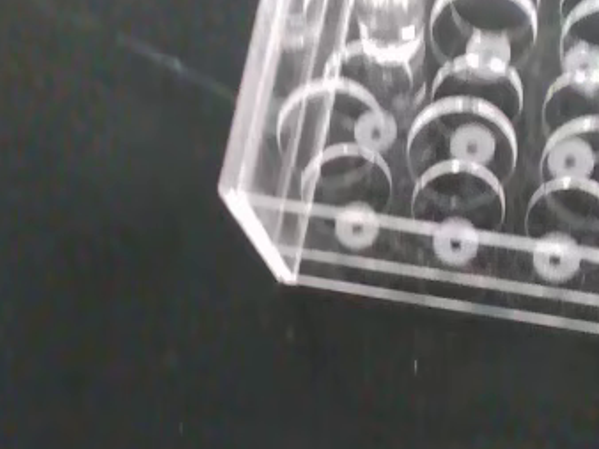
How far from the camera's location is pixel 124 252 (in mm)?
273

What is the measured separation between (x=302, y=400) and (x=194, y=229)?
51 mm

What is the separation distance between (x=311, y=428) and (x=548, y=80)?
0.103 m

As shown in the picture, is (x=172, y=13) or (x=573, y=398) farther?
(x=172, y=13)

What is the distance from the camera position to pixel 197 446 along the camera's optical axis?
25.7 centimetres

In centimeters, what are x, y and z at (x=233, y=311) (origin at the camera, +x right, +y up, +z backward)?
(-1.6, -2.1, -26.5)

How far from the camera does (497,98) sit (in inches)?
10.48

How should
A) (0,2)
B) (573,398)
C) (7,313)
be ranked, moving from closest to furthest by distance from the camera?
1. (573,398)
2. (7,313)
3. (0,2)

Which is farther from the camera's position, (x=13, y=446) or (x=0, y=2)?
(x=0, y=2)

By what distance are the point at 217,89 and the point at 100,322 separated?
0.218ft

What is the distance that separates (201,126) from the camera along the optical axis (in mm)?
280

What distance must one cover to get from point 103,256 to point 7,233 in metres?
0.026

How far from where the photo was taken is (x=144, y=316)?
268 millimetres

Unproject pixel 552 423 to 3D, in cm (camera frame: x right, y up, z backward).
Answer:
(5.9, -4.6, -24.8)

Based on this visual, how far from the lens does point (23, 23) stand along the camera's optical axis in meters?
0.295

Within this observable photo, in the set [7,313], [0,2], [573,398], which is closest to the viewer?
[573,398]

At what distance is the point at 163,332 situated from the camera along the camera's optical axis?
0.266 m

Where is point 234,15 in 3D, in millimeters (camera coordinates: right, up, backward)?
(-17, 55, -288)

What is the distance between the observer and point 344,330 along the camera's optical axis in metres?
0.260

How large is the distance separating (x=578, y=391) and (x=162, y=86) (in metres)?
0.130

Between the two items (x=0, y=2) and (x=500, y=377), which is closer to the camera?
(x=500, y=377)

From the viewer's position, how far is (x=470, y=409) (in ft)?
0.824
